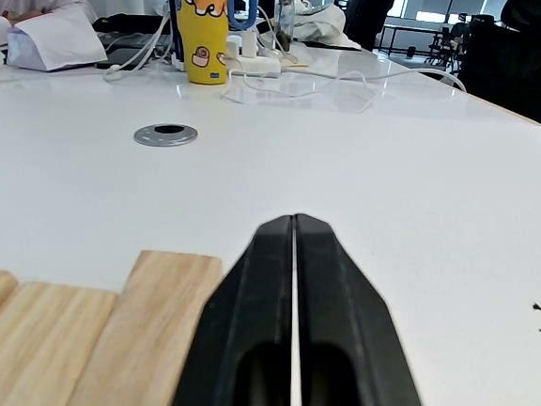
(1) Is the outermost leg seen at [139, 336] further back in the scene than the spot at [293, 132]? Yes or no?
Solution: no
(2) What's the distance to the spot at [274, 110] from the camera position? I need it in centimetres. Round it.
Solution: Its depth is about 40 centimetres.
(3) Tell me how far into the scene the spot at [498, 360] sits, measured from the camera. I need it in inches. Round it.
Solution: It's about 4 inches away.
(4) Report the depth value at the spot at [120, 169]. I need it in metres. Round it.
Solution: It's roughly 0.23 metres from the lens.
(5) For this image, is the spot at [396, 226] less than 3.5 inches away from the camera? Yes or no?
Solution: no
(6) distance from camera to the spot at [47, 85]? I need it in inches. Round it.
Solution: That's 17 inches.
